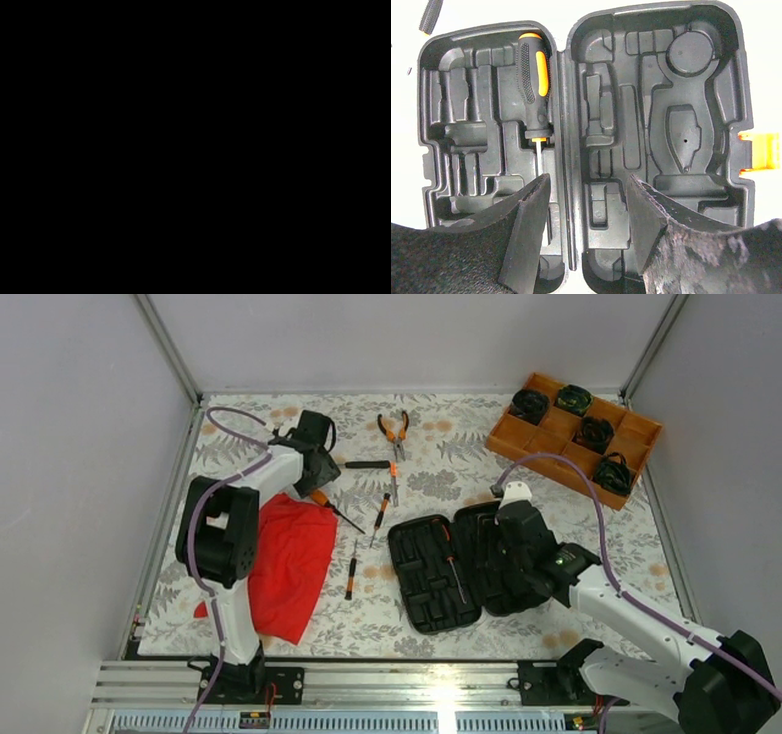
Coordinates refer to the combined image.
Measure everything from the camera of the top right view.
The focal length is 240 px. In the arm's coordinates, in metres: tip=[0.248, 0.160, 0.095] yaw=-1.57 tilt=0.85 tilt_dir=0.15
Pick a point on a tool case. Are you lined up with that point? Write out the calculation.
Tool case: at (653, 92)
Going straight down, the gripper lands at: (603, 165)
Offset right in the picture ≈ 0.046 m
Offset up in the picture ≈ 0.068 m
Picture right, in the arm's axes = (cos(yaw), sin(yaw)) = (cos(-1.57), sin(-1.57)) = (0.001, -1.000)
Picture up, in the arm's axes = (-sin(yaw), cos(yaw)) = (1.000, 0.001)
Move = offset right · picture right + offset up · picture up = 0.046 · (0.001, -1.000) + 0.068 · (1.000, 0.001) = (0.068, -0.046) m
New position = tip + move = (0.248, 0.160) + (0.068, -0.046) = (0.316, 0.114) m
Length of the move = √(0.068² + (-0.046)²) = 0.082 m
Lined up (within 0.02 m)? 0.082 ≥ 0.02, so no
